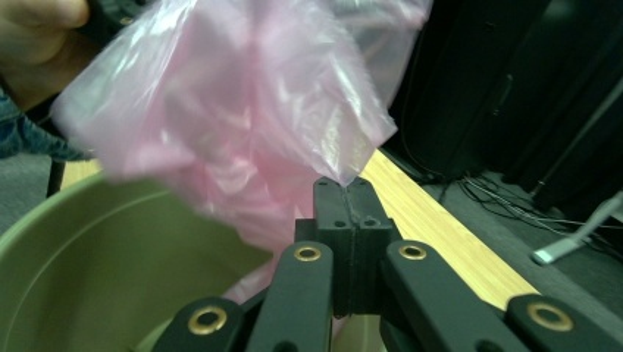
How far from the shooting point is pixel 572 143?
1.756 m

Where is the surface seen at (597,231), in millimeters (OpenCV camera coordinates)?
(1563, 294, 1723)

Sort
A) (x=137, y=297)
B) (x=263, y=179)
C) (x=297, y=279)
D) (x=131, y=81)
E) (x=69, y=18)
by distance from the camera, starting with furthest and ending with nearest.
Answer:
(x=137, y=297)
(x=69, y=18)
(x=263, y=179)
(x=131, y=81)
(x=297, y=279)

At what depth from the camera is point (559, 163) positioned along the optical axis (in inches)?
71.84

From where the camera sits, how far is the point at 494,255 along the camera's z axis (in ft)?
1.766

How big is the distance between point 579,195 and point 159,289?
2.264 m

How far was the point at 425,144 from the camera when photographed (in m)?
1.707

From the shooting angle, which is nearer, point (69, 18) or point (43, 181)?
point (69, 18)

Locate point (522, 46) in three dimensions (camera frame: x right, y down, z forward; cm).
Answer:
(89.0, -55.0, 132.6)

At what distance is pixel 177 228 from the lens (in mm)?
267

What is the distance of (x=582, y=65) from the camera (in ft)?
5.347

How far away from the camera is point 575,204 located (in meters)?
1.821

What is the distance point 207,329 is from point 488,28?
64.37 inches

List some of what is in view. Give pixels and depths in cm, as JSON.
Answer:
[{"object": "bag", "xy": [243, 123], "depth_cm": 14.0}, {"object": "bin", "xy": [90, 250], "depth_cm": 21.5}]

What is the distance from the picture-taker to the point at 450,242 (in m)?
0.539

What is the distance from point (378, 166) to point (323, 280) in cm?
63.7

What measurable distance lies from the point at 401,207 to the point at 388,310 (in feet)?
1.741

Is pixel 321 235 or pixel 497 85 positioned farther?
pixel 497 85
